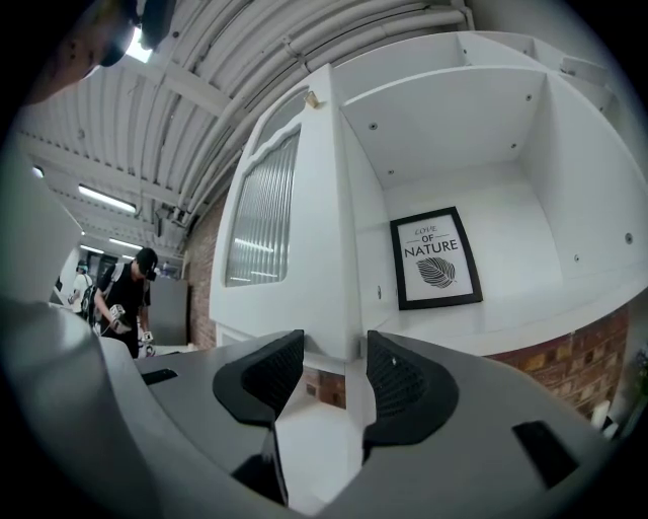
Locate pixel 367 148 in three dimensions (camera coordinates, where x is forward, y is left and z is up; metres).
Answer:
(0.256, -0.072, 0.209)

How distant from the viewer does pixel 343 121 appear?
177 millimetres

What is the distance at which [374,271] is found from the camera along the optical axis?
147mm

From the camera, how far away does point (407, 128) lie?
0.673 ft

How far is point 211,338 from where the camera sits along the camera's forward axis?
0.983 metres

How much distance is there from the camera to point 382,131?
218mm

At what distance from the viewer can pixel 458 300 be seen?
0.701ft

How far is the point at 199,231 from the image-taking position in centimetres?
186.1

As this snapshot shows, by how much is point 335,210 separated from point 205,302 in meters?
1.655

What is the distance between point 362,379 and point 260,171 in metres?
0.328

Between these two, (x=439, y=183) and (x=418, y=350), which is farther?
(x=439, y=183)

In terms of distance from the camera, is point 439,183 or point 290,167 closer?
point 290,167

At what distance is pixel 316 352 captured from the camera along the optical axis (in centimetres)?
10.0

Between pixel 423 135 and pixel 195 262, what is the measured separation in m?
2.462

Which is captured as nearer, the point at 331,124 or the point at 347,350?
the point at 347,350

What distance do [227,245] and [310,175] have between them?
208 millimetres

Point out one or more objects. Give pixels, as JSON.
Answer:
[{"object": "ribbed glass pane", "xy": [264, 209]}]

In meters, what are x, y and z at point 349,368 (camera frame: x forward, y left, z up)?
(0.101, -0.015, -0.086)
